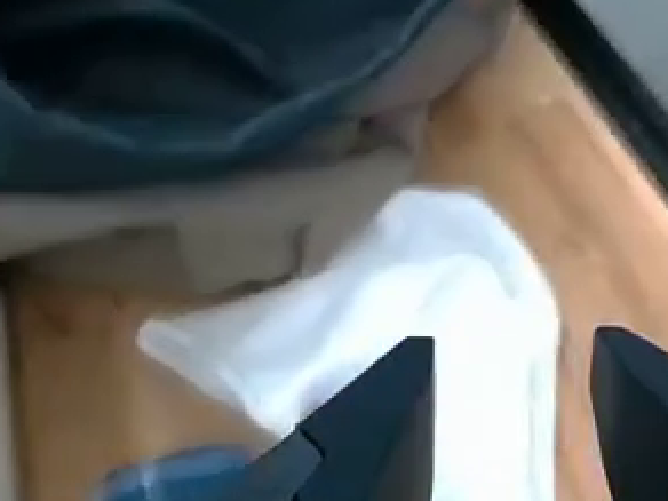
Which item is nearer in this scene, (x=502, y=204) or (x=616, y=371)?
(x=616, y=371)

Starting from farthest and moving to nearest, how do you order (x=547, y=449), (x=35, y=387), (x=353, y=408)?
(x=35, y=387), (x=547, y=449), (x=353, y=408)

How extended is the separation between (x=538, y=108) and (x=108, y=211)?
14.5cm

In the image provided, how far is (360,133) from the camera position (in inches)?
9.31

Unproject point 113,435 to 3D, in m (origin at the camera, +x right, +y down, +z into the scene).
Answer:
(-0.070, 0.060, 0.253)

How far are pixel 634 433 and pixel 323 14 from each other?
0.176 metres

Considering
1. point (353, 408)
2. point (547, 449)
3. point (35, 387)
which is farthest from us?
point (35, 387)

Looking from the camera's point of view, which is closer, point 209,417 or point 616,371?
point 616,371

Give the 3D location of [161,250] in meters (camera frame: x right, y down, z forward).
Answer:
(-0.056, 0.000, 0.260)

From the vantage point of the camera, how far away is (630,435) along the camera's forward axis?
86mm

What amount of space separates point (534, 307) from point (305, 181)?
0.258 ft

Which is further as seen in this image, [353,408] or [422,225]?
[422,225]

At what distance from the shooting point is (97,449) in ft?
0.831

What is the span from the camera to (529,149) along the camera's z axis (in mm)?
247

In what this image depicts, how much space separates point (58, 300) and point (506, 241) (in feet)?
0.547

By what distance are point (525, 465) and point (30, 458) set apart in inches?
6.44

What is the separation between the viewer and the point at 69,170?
214 millimetres

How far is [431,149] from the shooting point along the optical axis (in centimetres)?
26.1

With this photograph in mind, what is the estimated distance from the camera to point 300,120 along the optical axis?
206 millimetres

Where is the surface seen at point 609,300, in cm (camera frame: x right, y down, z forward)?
(8.2, 1.5, 21.1)

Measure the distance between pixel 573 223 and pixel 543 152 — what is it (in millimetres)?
30

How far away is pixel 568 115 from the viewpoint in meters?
0.249

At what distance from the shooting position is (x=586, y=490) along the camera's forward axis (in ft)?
0.618
